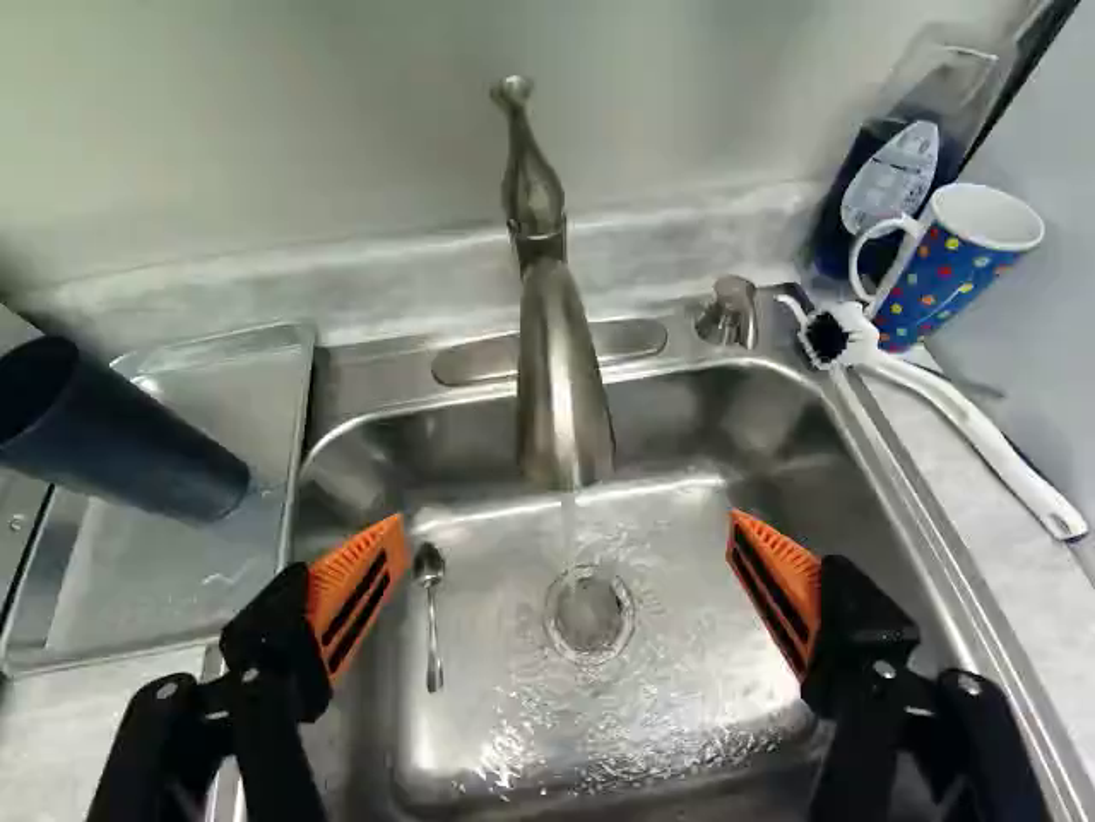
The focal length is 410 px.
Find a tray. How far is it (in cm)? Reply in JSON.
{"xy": [139, 581], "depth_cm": 34.3}
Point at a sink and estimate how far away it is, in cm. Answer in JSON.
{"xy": [479, 677], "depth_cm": 49.1}
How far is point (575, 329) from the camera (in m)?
0.205
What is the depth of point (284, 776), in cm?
8.3
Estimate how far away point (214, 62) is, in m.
0.286
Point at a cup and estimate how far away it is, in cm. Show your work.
Position in the image: (129, 435)
Edge pixels: (101, 497), (137, 386)
Apparent span = √((137 − 101)² + (497 − 386)²) = 117 px
Real span ≈ 8.4 cm
Depth = focal length × real span ÷ apparent span = 410 × 8.4 ÷ 117 = 29.4 cm
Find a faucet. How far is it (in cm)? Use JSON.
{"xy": [558, 379], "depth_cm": 19.4}
